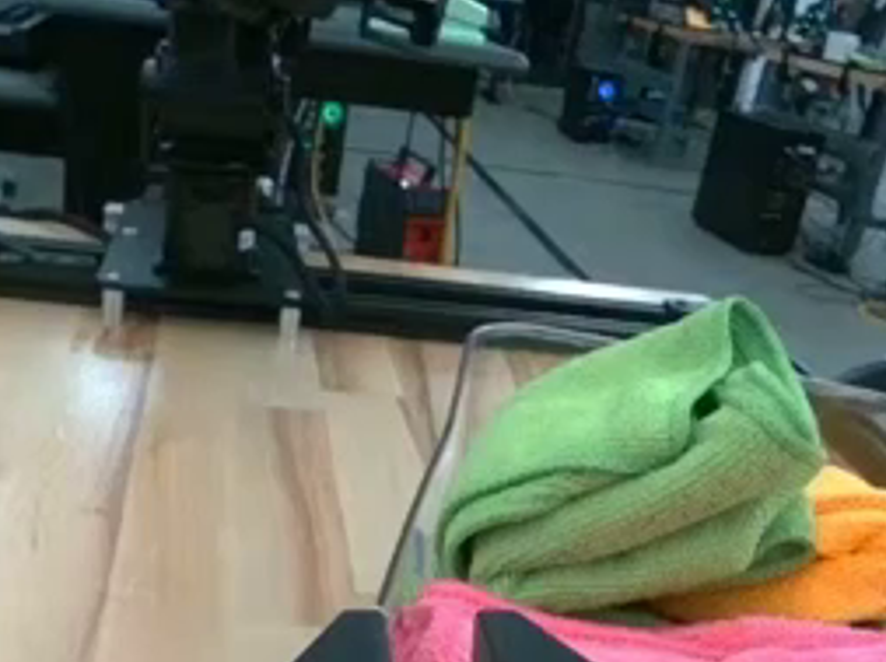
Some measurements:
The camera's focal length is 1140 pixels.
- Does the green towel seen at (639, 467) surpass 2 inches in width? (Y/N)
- Y.
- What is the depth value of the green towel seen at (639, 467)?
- 11.6 inches.
